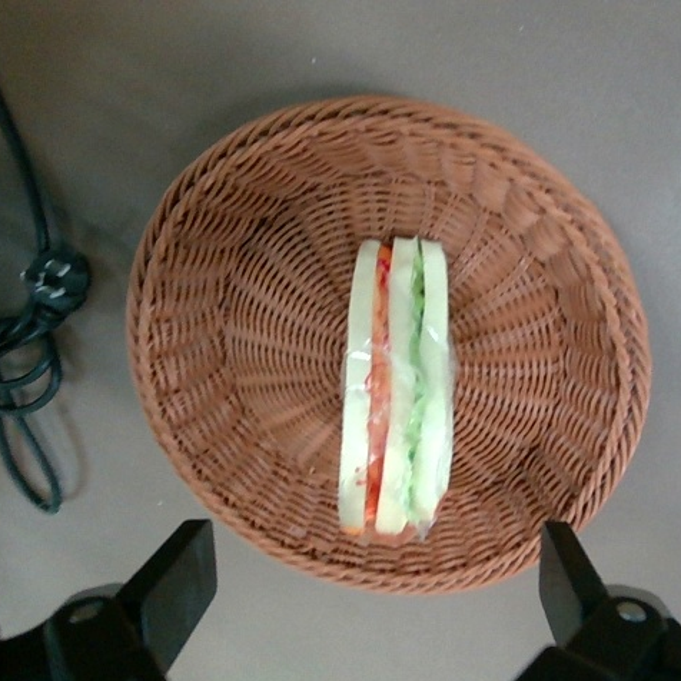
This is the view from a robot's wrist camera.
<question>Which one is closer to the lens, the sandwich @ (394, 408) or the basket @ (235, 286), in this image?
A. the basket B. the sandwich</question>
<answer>B. the sandwich</answer>
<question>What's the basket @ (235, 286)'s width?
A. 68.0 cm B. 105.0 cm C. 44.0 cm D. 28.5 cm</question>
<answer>D. 28.5 cm</answer>
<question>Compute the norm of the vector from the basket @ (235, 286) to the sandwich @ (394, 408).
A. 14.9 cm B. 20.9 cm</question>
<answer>A. 14.9 cm</answer>
